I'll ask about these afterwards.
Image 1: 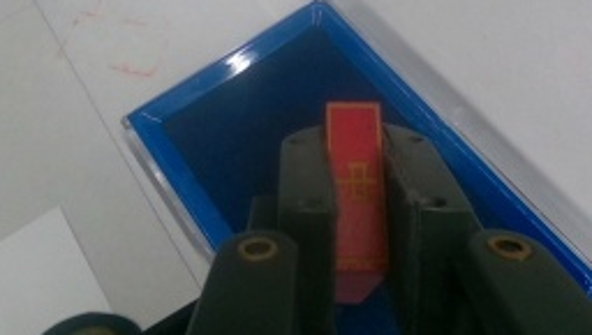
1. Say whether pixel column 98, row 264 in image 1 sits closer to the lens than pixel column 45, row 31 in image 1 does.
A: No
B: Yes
B
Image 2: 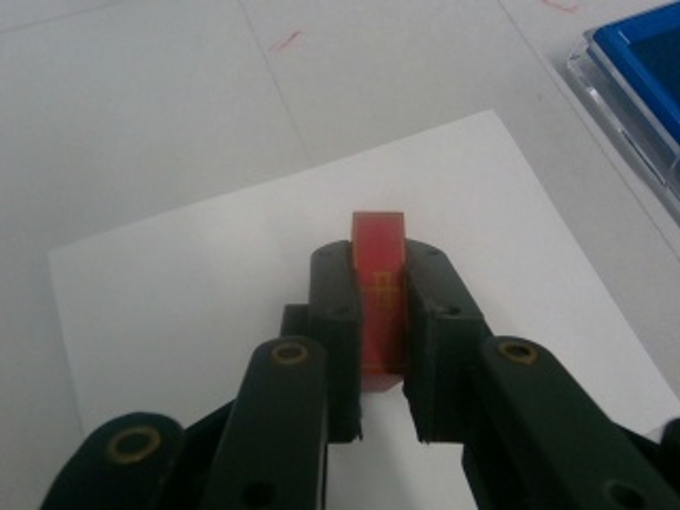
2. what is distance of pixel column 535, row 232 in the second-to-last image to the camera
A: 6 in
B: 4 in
A
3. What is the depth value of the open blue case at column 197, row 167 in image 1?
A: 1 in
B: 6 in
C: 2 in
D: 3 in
B
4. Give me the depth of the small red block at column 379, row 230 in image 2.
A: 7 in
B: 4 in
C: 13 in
B
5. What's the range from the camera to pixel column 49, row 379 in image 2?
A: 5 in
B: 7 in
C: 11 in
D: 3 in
A
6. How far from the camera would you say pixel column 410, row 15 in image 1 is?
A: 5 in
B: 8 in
B
